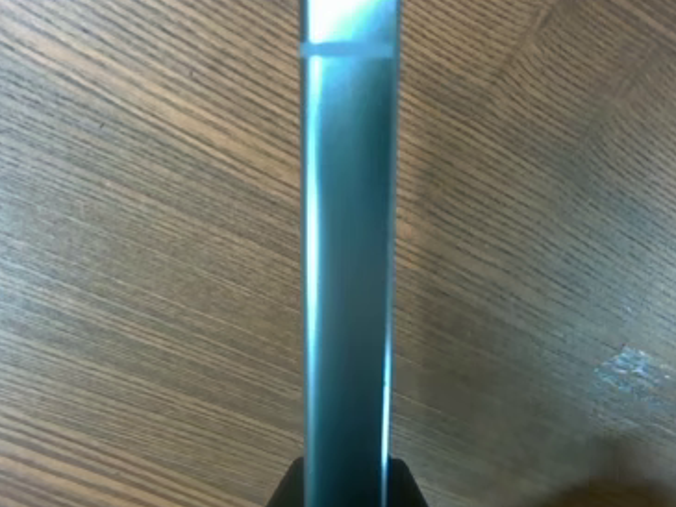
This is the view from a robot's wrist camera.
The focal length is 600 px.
<question>Compute the depth of the point at 436,160 in camera coordinates. Give it in cm. A rough figure will do.</question>
<answer>Depth: 20 cm.</answer>
<question>How far away from the viewer does the point at 228,182 sit? Give it in cm. A rough figure will do.</question>
<answer>Roughly 20 cm from the viewpoint.</answer>
<question>What is the distance between the camera and the point at 167,234? Give it in cm. A rough figure will do.</question>
<answer>It's roughly 20 cm from the lens.</answer>
